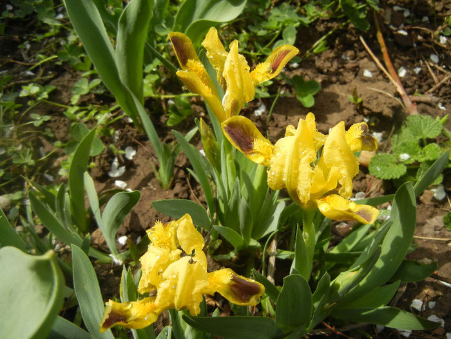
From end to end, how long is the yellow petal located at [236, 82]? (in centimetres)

About 3.5 cm

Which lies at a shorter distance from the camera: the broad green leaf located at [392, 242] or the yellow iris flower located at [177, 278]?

The yellow iris flower

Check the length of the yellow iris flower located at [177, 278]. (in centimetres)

About 6.2 cm

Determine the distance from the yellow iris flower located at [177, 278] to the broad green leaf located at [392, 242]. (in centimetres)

About 10.5 cm

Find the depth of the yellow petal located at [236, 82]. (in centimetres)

About 21.6 cm

